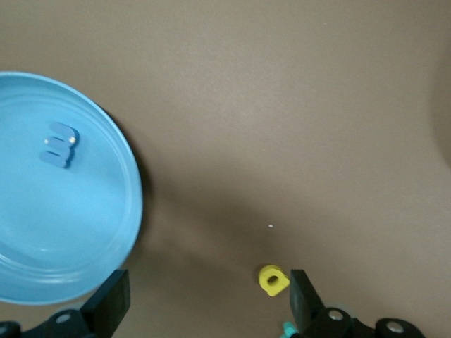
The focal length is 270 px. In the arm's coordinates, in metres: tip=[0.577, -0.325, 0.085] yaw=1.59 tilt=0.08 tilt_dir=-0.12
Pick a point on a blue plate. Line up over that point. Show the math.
Blue plate: at (71, 193)
Spot straight below the gripper: (217, 222)
Gap right in the image ≈ -0.131 m
Gap up in the image ≈ 0.033 m
Image right, in the arm's axes = (cos(yaw), sin(yaw)) = (cos(1.59), sin(1.59)) = (-0.019, 1.000)
Image up, in the arm's axes = (-sin(yaw), cos(yaw)) = (-1.000, -0.019)
Move = gap right · image right + gap up · image up = -0.131 · (-0.019, 1.000) + 0.033 · (-1.000, -0.019) = (-0.031, -0.132) m
New position = tip + move = (0.577, -0.325) + (-0.031, -0.132) = (0.546, -0.457) m
Length of the move = √((-0.031)² + (-0.132)²) = 0.136 m
Lined up before moving (within 0.02 m)? 0.136 ≥ 0.02, so no
